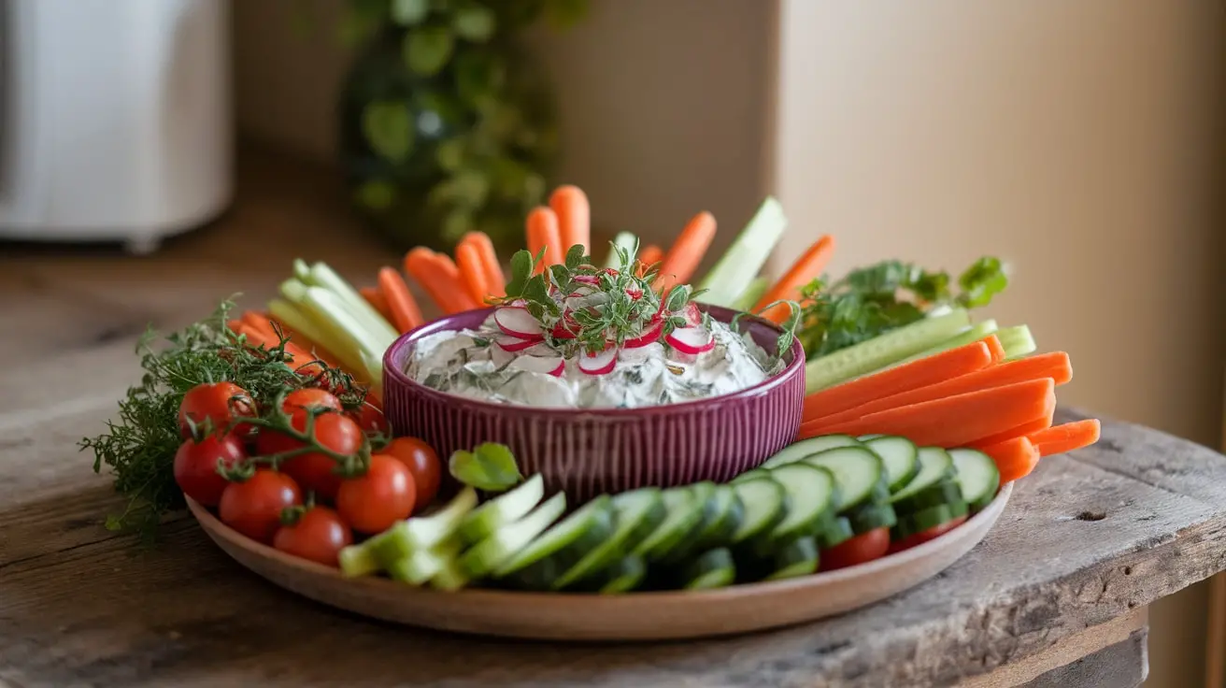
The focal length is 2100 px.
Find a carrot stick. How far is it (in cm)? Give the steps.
Location: (970, 384)
Endpoints: (805, 419), (1068, 362)
Apparent span = √((1068 - 805)² + (419 - 362)²) = 269 px
Actual span ≈ 10.3 cm
Distance from the camera = focal length × actual span / apparent span = 2100 × 10.3 / 269 = 80.4 cm
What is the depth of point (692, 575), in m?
0.709
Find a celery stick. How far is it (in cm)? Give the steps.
Location: (881, 350)
Endpoints: (805, 380), (969, 317)
Apparent span = √((969 - 805)² + (380 - 317)²) = 176 px
Actual span ≈ 7.3 cm
Distance from the camera = focal length × actual span / apparent span = 2100 × 7.3 / 176 = 87.1 cm
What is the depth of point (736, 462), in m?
0.761
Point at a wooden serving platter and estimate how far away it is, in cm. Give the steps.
Location: (611, 606)
Endpoints: (219, 545), (990, 526)
Apparent span = √((990 - 219)² + (545 - 526)²) = 771 px
Actual span ≈ 26.1 cm
Distance from the camera = focal length × actual span / apparent span = 2100 × 26.1 / 771 = 71.1 cm
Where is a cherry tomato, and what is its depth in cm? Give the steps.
Location: (314, 461)
Endpoints: (260, 454), (361, 447)
Apparent span = √((361 - 260)² + (454 - 447)²) = 101 px
Actual span ≈ 3.6 cm
Distance from the camera = focal length × actual span / apparent span = 2100 × 3.6 / 101 = 74.9 cm
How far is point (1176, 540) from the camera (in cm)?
79.5
